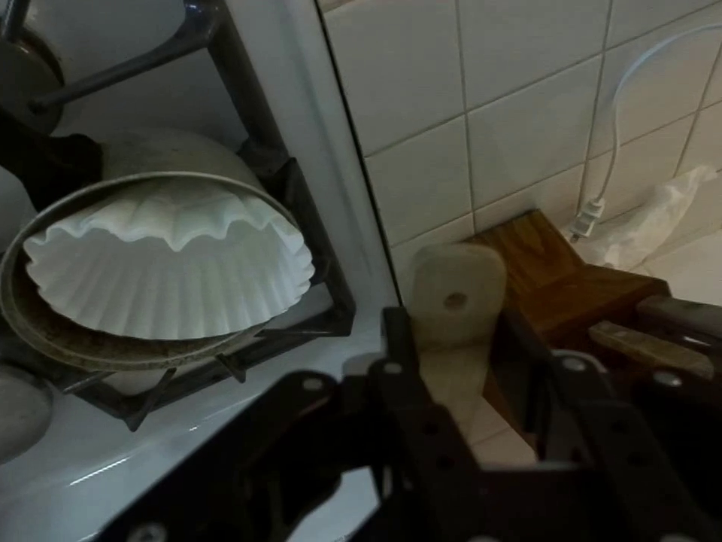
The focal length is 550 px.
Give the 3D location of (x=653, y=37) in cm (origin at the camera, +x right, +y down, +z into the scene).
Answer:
(21.7, -17.4, 41.4)

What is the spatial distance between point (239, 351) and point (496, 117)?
320 millimetres

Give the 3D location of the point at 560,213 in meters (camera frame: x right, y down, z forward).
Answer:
(0.196, -0.056, 0.543)

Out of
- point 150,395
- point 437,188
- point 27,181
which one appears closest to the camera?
point 27,181

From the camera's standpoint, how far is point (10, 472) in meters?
0.565

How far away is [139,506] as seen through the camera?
8.5 centimetres

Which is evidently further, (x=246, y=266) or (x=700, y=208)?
(x=700, y=208)

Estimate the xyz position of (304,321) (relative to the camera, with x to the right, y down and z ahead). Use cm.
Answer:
(-5.6, 5.0, 54.6)

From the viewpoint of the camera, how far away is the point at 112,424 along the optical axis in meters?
0.566

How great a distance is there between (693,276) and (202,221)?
1.966ft

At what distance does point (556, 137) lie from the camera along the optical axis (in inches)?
18.10

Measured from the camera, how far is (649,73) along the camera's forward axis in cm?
44.2

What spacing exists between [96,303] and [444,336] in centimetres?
24.6

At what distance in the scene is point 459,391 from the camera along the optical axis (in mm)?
168

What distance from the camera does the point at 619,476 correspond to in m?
0.084

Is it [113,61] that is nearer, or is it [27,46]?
[27,46]

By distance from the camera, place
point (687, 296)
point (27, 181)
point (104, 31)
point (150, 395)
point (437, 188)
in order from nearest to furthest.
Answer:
point (27, 181), point (104, 31), point (437, 188), point (150, 395), point (687, 296)

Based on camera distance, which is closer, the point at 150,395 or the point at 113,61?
the point at 113,61

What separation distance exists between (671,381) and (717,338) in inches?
8.27

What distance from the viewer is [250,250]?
341 millimetres

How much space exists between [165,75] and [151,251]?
10.5cm

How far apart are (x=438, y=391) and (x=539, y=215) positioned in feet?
1.262

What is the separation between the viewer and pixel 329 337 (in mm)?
582
